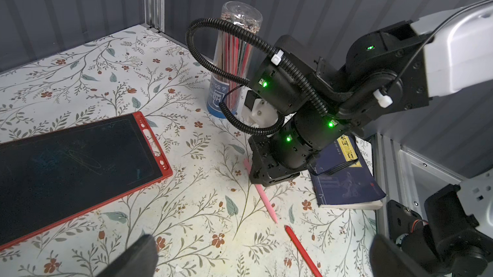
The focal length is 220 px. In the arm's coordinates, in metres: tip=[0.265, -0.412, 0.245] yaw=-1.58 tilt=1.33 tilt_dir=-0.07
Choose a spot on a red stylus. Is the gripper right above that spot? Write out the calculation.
Red stylus: pixel (288, 230)
Going straight down, the gripper lands: below the image
Error right in the image ~ 0.106 m
Error up in the image ~ 0.115 m
Image right, in the arm's axes = (cos(yaw), sin(yaw)) = (cos(-1.58), sin(-1.58)) = (-0.009, -1.000)
Image up, in the arm's axes = (-sin(yaw), cos(yaw)) = (1.000, -0.009)
Move = error right * image right + error up * image up = 0.106 * (-0.009, -1.000) + 0.115 * (1.000, -0.009) = (0.114, -0.107) m
Goal = tip + move = (0.265, -0.412) + (0.114, -0.107) = (0.379, -0.519) m
Length of the move = sqrt(0.114**2 + (-0.107)**2) = 0.156 m
Lined up (within 0.02 m)? 0.156 >= 0.02, so no
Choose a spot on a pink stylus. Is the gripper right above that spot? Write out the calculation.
Pink stylus: pixel (262, 195)
Going straight down, the gripper lands: below the image
Error right in the image ~ 0.064 m
Error up in the image ~ 0.165 m
Image right, in the arm's axes = (cos(yaw), sin(yaw)) = (cos(-1.58), sin(-1.58)) = (-0.009, -1.000)
Image up, in the arm's axes = (-sin(yaw), cos(yaw)) = (1.000, -0.009)
Move = error right * image right + error up * image up = 0.064 * (-0.009, -1.000) + 0.165 * (1.000, -0.009) = (0.164, -0.065) m
Goal = tip + move = (0.265, -0.412) + (0.164, -0.065) = (0.429, -0.477) m
Length of the move = sqrt(0.164**2 + (-0.065)**2) = 0.176 m
Lined up (within 0.02 m)? 0.176 >= 0.02, so no
